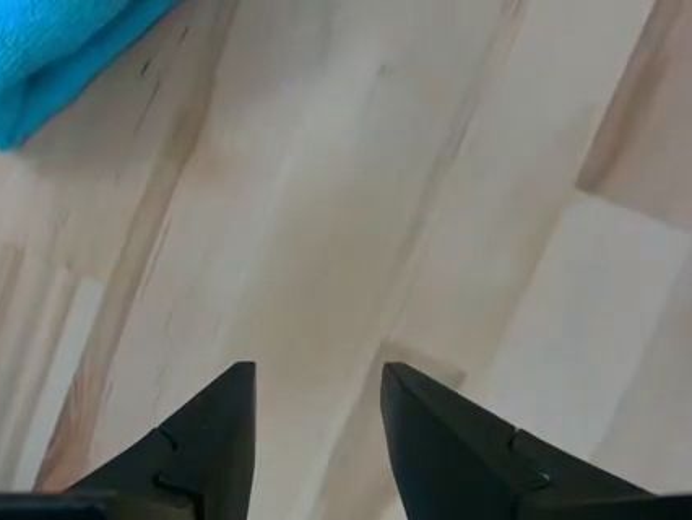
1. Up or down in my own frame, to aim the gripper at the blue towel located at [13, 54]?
The gripper should go up.
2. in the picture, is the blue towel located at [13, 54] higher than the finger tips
Yes.
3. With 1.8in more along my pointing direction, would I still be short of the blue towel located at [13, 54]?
yes
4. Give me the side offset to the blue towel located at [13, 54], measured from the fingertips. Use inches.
About 3.4in left, I think.
